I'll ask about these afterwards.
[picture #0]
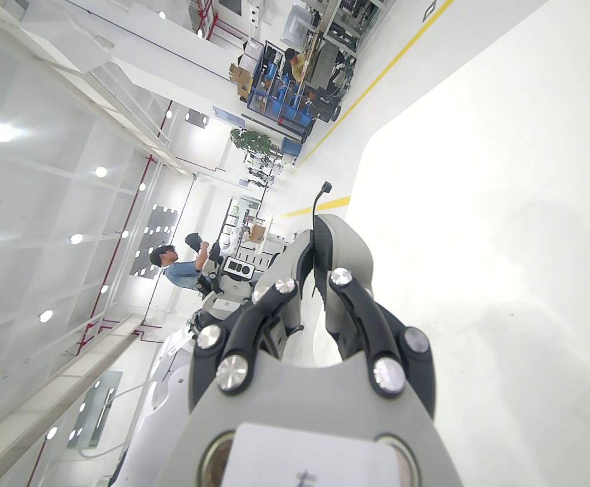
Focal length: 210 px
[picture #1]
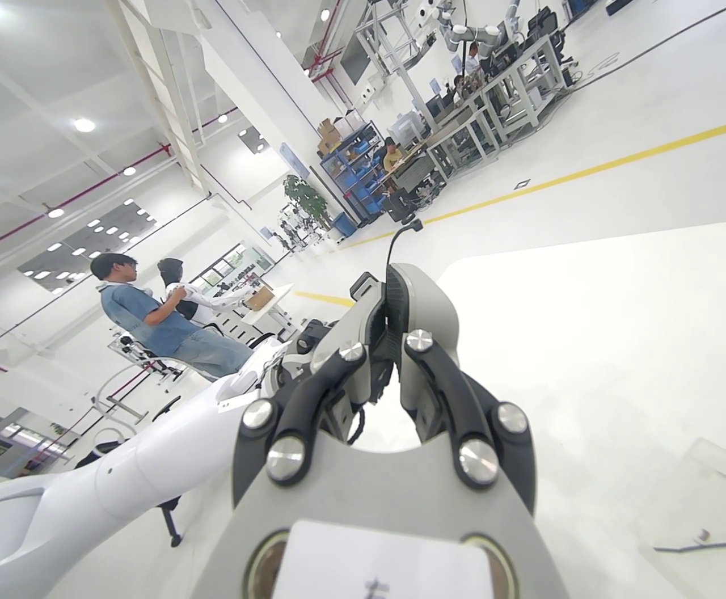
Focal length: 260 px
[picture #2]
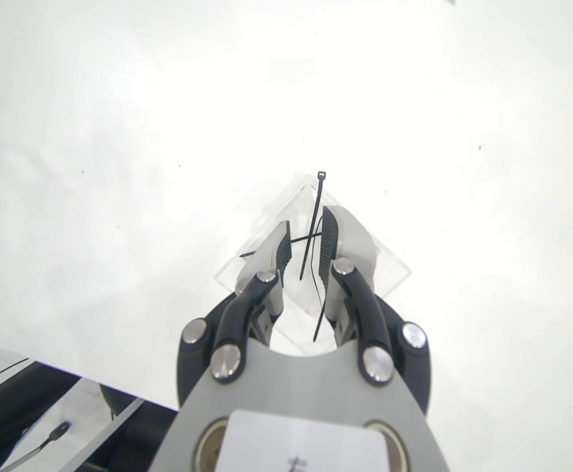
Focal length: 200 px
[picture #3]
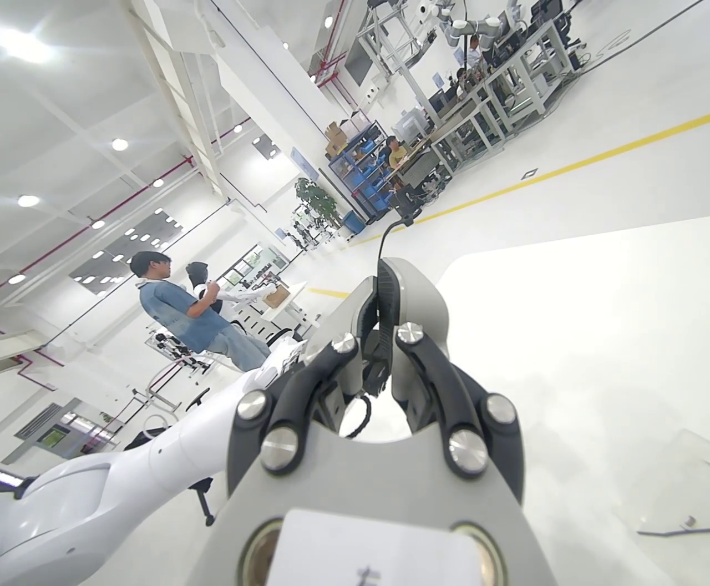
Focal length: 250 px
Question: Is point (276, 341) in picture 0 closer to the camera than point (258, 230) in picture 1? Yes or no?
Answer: Yes.

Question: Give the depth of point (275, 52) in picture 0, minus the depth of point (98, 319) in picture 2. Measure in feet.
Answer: 12.4 feet.

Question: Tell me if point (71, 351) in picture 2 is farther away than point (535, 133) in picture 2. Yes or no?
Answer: Yes.

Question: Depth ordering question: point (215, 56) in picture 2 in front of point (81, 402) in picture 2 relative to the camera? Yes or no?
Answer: Yes.

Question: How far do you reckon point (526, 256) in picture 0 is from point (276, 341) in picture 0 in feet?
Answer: 0.8 feet.

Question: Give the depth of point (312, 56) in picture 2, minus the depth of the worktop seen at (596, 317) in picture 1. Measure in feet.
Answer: -0.7 feet.

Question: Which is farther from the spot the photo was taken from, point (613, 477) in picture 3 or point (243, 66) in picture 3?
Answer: Point (243, 66) in picture 3.

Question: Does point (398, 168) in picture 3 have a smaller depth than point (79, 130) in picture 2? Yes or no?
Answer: No.

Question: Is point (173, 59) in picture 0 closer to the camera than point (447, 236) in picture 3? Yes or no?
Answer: No.

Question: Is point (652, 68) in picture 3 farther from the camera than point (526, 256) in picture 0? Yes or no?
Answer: Yes.

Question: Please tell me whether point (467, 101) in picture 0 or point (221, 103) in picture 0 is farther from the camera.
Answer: Point (221, 103) in picture 0.

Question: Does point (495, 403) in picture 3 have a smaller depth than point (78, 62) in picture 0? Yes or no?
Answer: Yes.

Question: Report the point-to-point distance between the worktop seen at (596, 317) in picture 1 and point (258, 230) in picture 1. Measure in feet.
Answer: 22.6 feet.

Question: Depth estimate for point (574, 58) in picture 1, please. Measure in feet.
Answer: 13.0 feet.

